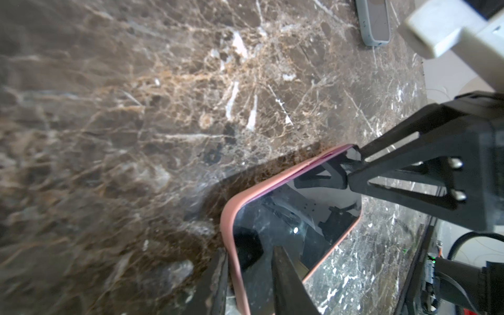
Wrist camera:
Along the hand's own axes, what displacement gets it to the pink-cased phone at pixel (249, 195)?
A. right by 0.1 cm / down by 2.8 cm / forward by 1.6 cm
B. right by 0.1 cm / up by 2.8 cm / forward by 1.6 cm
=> B.
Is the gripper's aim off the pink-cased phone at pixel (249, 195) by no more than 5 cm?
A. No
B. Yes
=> B.
